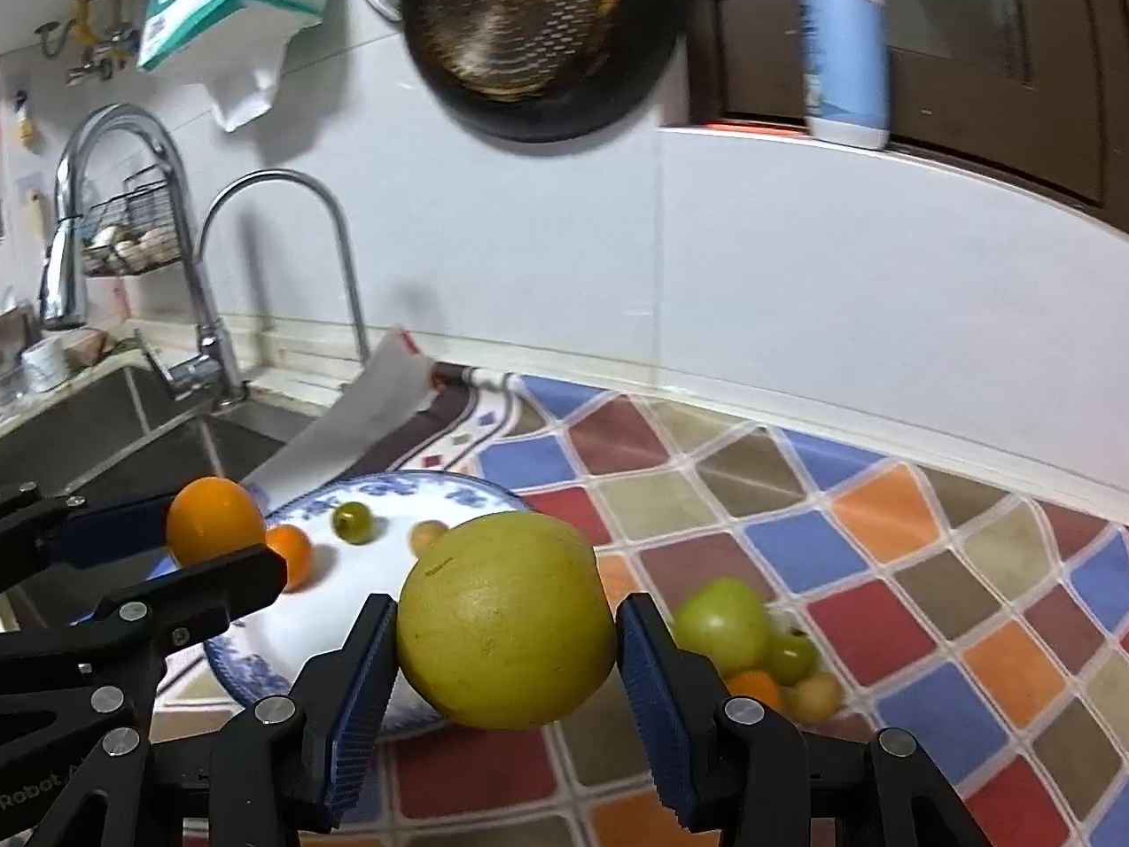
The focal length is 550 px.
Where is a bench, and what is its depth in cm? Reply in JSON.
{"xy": [900, 558], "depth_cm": 29.1}
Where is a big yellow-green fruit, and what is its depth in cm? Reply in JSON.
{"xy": [506, 633], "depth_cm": 9.9}
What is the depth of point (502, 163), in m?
0.39
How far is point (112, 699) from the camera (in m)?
0.07
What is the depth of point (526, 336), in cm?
46.6
